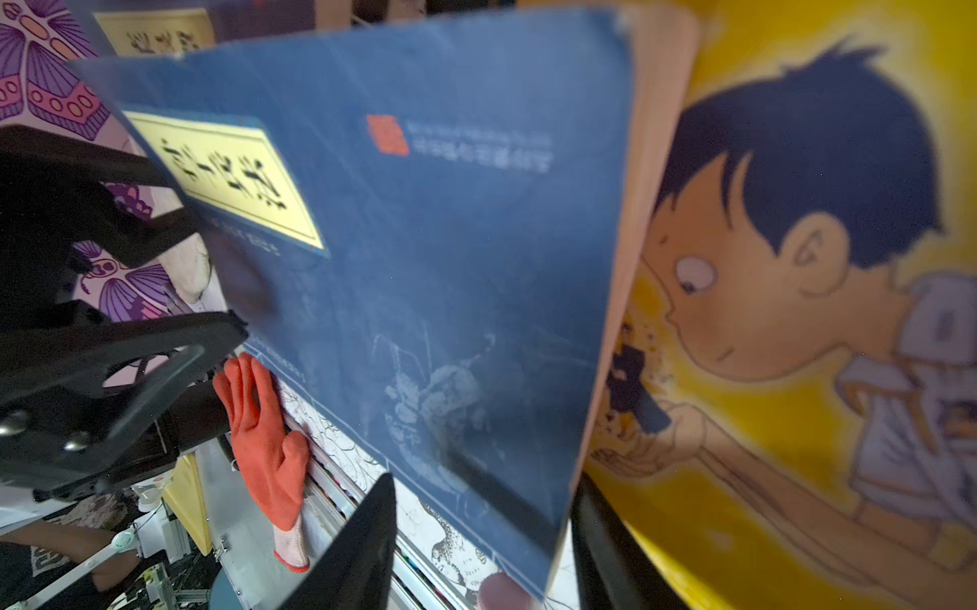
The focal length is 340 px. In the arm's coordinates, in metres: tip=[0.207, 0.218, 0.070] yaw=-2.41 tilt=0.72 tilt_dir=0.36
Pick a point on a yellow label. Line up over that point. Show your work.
Yellow label: at (225, 163)
Spot straight below the gripper: (483, 485)
Offset right in the picture ≈ -0.075 m
Offset up in the picture ≈ 0.084 m
Picture right, in the arm's axes = (cos(yaw), sin(yaw)) = (cos(-2.41), sin(-2.41)) = (-0.744, -0.668)
Picture up, in the arm's axes = (-sin(yaw), cos(yaw)) = (0.668, -0.744)
Move = offset right × picture right + offset up × picture up = -0.075 × (-0.744, -0.668) + 0.084 × (0.668, -0.744) = (0.112, -0.012) m
New position = tip + move = (0.207, 0.218) + (0.112, -0.012) = (0.319, 0.206) m
Distance to move = √(0.112² + (-0.012)²) = 0.113 m
Already lined up (within 0.02 m)? 0.113 ≥ 0.02, so no
